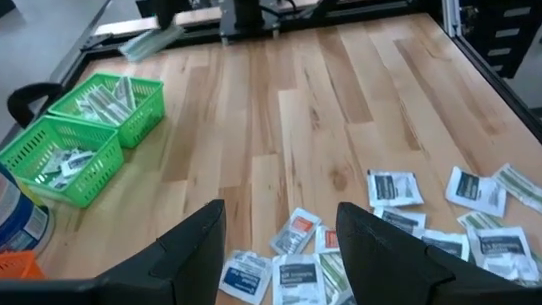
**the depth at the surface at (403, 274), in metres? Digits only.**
0.069

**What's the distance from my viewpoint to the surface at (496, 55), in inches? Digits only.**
28.5

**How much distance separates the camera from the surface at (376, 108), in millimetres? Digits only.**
486

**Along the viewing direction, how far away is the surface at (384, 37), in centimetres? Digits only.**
62.3

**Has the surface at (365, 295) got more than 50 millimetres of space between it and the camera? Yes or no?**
yes

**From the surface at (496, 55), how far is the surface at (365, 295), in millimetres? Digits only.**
829

